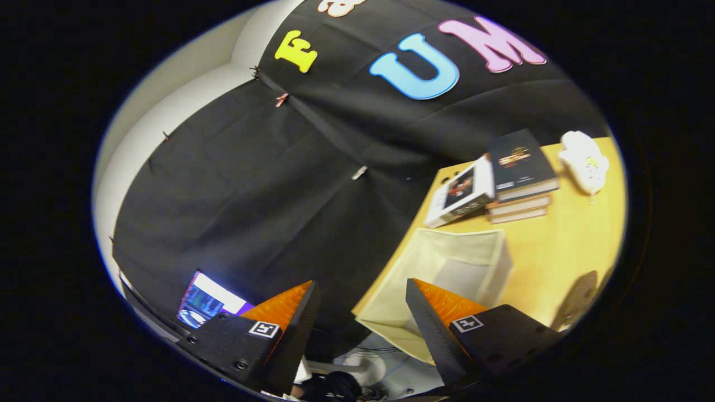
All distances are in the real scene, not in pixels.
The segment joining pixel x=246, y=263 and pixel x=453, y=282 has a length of 85.0cm.
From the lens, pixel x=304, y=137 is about 96.3cm away.
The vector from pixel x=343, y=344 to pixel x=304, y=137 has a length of 144.5cm.
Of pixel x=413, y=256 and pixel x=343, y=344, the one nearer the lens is pixel x=413, y=256.
